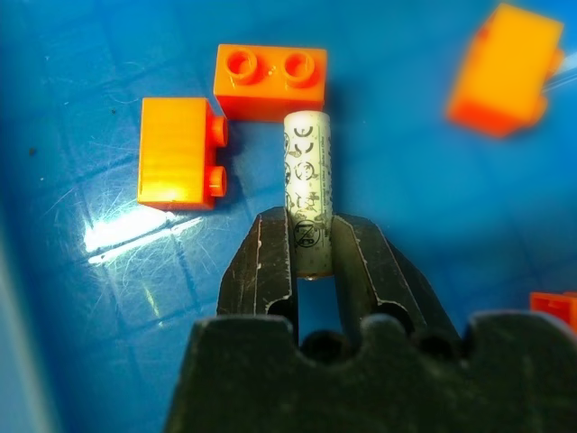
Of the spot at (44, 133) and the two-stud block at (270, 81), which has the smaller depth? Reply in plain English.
The two-stud block at (270, 81).

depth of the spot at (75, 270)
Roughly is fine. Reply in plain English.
4 inches.

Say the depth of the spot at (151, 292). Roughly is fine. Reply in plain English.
Approximately 4 inches.

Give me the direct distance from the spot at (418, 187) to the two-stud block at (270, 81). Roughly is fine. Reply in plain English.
Approximately 2 inches.

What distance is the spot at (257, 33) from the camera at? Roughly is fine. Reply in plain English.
Roughly 5 inches from the viewpoint.

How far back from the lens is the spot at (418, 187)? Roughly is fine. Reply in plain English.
Its depth is about 4 inches.

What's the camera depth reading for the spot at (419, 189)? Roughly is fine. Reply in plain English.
About 4 inches.

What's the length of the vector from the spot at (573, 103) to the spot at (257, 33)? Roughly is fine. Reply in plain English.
Close to 4 inches.

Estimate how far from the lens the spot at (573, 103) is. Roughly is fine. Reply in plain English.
That's 4 inches.

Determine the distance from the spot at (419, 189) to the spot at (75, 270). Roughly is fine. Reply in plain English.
Best guess: 4 inches.

